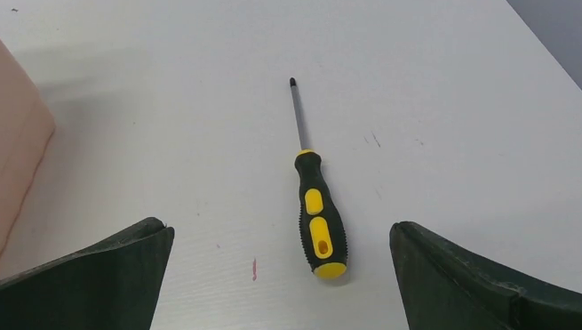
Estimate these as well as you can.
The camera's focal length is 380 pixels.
Input: i need the depth for pixel (175, 318)
Measure in meters. No need to be exact.
Output: That's 0.25 metres.
Input: Locate a screwdriver and estimate the distance from the camera (meters). Don't guess: give "n/a" if it isn't shown.
Output: (316, 211), 0.25 metres
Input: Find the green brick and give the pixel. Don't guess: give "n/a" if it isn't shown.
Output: n/a
